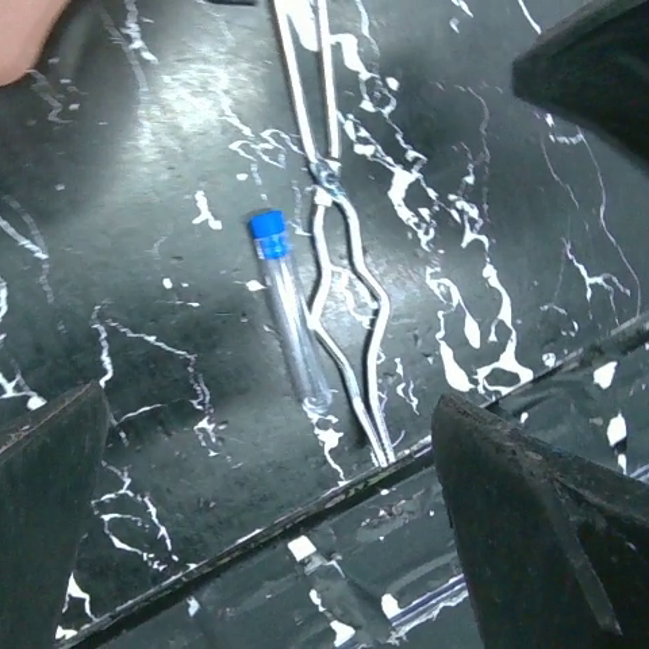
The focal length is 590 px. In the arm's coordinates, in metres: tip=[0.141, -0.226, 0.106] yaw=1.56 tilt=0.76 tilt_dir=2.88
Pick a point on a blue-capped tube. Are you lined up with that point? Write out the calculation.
Blue-capped tube: pixel (290, 318)
Spot straight below the gripper: (220, 346)
Gap right in the picture ~ 0.029 m
Gap up in the picture ~ 0.011 m
Picture right, in the arm's axes = (cos(yaw), sin(yaw)) = (cos(1.56), sin(1.56)) = (0.011, 1.000)
Picture up, in the arm's axes = (-sin(yaw), cos(yaw)) = (-1.000, 0.011)
Move = gap right * picture right + gap up * picture up = 0.029 * (0.011, 1.000) + 0.011 * (-1.000, 0.011) = (-0.011, 0.029) m
Goal = tip + move = (0.141, -0.226) + (-0.011, 0.029) = (0.130, -0.197) m
Length of the move = sqrt((-0.011)**2 + 0.029**2) = 0.031 m
Lined up (within 0.02 m)? 0.031 >= 0.02, so no
